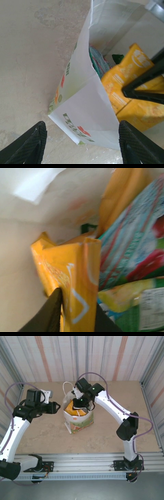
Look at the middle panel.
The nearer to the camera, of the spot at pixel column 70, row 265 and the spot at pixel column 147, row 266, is the spot at pixel column 70, row 265.
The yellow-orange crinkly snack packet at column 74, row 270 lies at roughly 6.2 centimeters from the camera.
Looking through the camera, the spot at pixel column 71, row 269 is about 6.5 centimeters away.
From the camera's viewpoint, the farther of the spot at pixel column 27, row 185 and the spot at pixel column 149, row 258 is the spot at pixel column 149, row 258.
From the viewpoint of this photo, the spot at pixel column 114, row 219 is 11.9 centimeters away.
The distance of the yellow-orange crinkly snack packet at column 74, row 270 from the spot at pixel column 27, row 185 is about 6.7 centimeters.
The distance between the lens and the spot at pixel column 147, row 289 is 11.5 centimeters.
